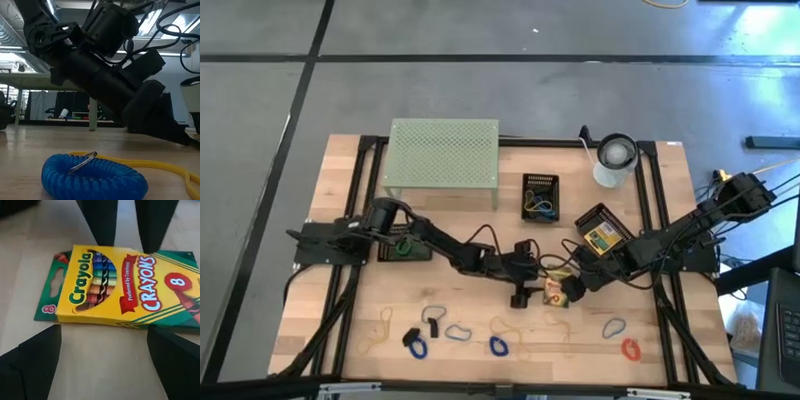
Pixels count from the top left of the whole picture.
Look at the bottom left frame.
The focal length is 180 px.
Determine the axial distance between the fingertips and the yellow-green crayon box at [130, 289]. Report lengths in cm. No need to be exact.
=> Roughly 2 centimeters ahead of the tips.
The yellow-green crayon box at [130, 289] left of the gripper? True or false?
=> False
